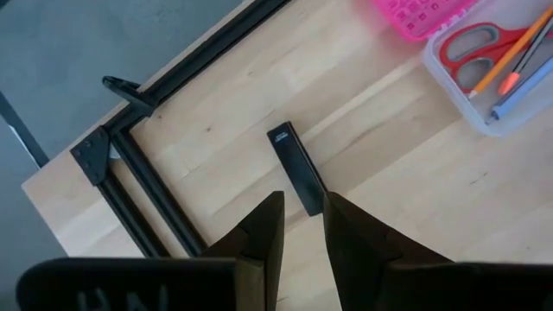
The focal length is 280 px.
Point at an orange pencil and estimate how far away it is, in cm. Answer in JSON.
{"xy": [532, 30], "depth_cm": 31.7}
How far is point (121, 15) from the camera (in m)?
1.239
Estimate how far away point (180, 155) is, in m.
0.390
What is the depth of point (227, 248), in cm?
6.4
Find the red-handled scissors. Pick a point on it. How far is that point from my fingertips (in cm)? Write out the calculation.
Where the fingertips would meet: at (304, 207), depth ≈ 11.0 cm
Red-handled scissors: at (486, 53), depth ≈ 32.6 cm
Ahead = object depth − fingertip depth = 32.6 − 11.0 = 21.6 cm
Right of the fingertips ≈ 23.5 cm
Down from the fingertips ≈ -14.3 cm
Straight-line distance = √(ahead² + right² + down²) = √(21.6² + 23.5² + (-14.3)²) = 35.0 cm
